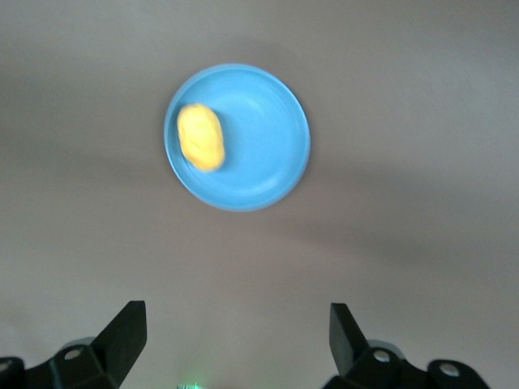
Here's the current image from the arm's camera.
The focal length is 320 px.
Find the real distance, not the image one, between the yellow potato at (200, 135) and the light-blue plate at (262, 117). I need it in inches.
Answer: Best guess: 3.6 inches.
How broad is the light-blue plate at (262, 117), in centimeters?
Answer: I'd say 19.9 centimeters.
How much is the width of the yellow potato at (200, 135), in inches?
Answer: I'd estimate 2.2 inches.
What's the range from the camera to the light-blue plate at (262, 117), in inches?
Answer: Close to 17.1 inches.
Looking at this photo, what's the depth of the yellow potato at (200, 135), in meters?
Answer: That's 0.394 meters.
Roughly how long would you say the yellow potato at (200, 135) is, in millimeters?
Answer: My estimate is 89 millimeters.
